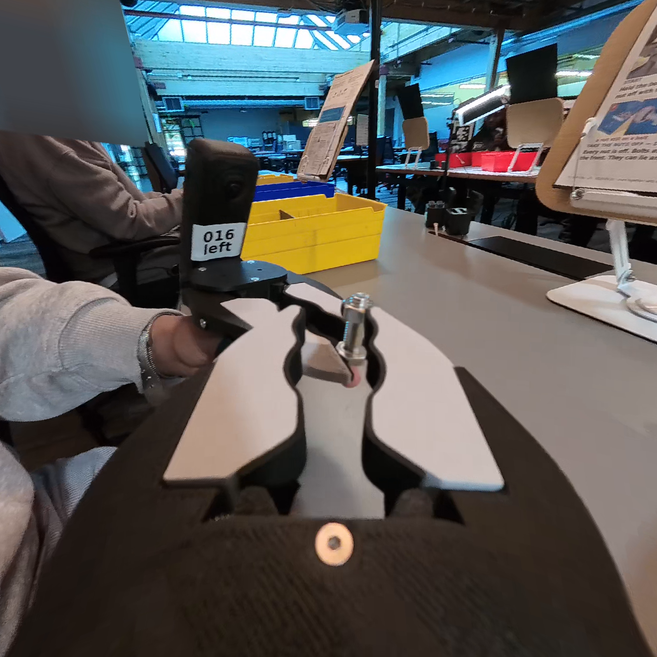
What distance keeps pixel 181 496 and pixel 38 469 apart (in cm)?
42.6

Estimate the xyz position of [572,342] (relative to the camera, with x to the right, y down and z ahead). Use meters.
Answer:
(0.276, 0.015, 0.345)

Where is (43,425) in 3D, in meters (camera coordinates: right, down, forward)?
(-1.135, 0.389, 1.288)

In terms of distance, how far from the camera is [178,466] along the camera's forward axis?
66 mm

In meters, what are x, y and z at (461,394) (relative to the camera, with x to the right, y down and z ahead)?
(0.037, 0.018, 0.084)

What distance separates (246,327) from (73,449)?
137.6cm

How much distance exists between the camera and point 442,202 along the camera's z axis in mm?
810

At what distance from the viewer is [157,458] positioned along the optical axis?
0.223 feet

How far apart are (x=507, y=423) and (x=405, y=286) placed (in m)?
0.443

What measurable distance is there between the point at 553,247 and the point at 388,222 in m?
0.424

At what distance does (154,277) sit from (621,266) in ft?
3.893

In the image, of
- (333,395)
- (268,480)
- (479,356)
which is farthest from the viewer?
(479,356)

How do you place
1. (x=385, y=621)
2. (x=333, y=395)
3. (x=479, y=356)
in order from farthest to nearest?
(x=479, y=356) > (x=333, y=395) > (x=385, y=621)

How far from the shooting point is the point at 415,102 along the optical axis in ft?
8.073

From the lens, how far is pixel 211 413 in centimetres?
7.8

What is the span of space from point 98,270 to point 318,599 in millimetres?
1211

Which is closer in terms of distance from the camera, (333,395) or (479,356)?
(333,395)

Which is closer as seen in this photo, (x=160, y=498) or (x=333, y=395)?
(x=160, y=498)

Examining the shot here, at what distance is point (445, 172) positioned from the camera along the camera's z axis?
2217 mm

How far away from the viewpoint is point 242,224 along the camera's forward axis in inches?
9.32

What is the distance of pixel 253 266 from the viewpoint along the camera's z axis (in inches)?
9.66

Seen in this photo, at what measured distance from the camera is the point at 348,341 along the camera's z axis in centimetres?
16.0
